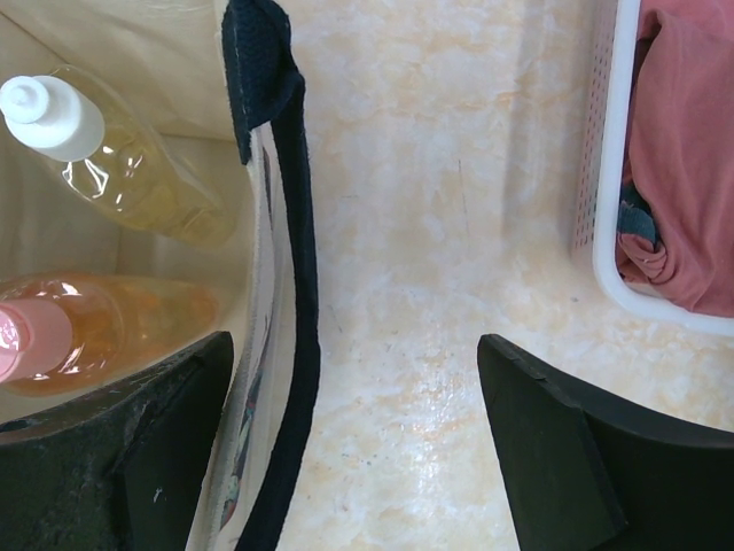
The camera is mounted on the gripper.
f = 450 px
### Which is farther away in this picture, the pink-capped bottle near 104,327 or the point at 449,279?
The point at 449,279 is the more distant one.

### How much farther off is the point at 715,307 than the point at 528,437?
7 inches farther.

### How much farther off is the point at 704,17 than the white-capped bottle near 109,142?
I'd say 4 inches.

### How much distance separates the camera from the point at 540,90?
Around 15 inches.

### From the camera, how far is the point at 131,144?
The camera is 8 inches from the point at 131,144.

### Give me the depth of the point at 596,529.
The depth is 3 inches.

